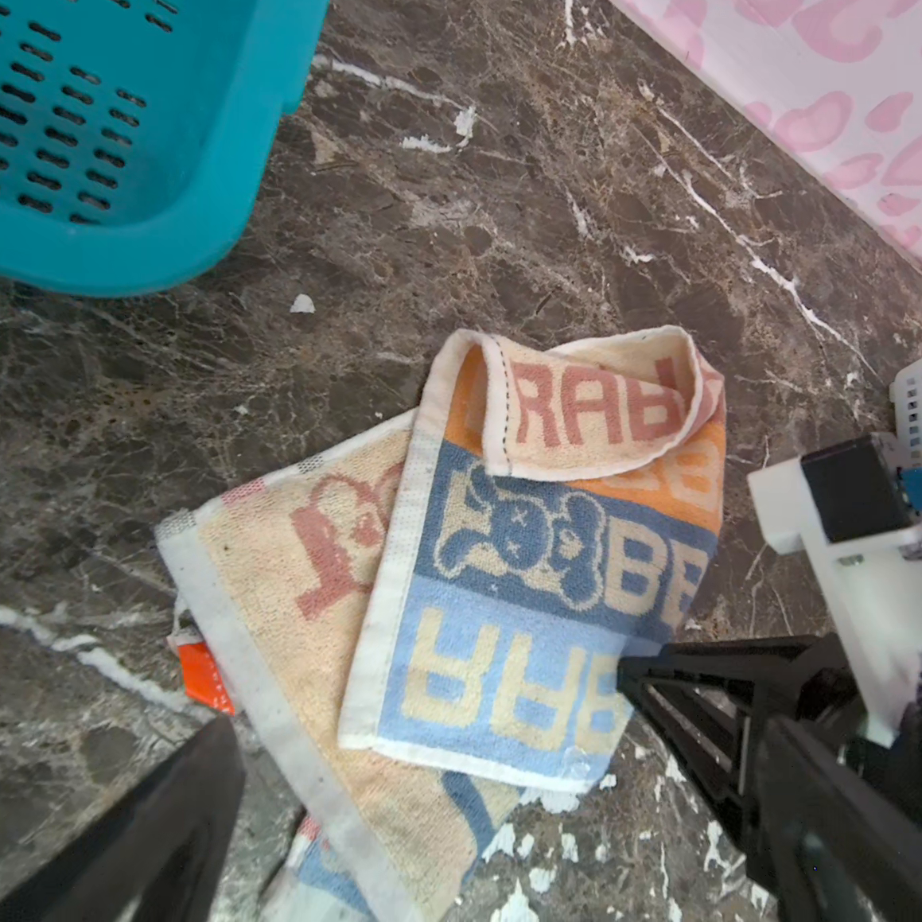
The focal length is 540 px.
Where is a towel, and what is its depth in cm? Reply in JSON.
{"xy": [284, 555], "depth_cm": 21.8}
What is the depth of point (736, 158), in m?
0.427
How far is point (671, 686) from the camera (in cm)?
24.5
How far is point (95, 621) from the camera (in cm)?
18.5
